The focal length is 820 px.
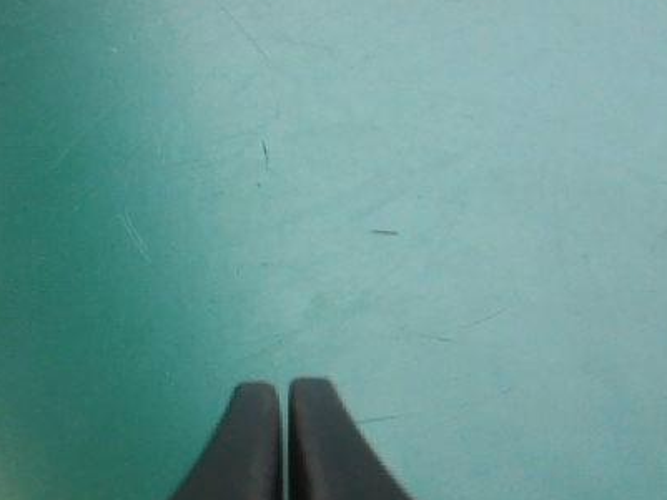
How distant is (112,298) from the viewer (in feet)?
0.889

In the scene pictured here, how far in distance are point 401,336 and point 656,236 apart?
9.3 cm

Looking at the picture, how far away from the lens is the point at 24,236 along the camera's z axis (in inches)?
10.81

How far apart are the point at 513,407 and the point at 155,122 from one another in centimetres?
15.5

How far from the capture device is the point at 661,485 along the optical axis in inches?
10.45

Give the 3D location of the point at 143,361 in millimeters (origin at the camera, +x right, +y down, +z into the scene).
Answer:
(-62, 36, 266)

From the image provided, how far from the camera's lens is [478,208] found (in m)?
0.286

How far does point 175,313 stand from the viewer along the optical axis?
10.66 inches

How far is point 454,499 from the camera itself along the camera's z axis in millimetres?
261

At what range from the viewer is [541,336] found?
0.276 meters

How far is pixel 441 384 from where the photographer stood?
0.884ft

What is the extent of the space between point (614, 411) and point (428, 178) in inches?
3.77

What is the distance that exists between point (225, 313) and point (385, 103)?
0.309ft

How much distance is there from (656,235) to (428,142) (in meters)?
0.082

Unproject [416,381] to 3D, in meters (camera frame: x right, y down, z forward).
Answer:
(0.027, 0.042, 0.269)

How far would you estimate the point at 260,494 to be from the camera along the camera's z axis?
0.282 ft

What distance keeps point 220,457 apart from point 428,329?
0.186m

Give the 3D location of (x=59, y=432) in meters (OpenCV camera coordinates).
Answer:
(-0.087, 0.058, 0.259)
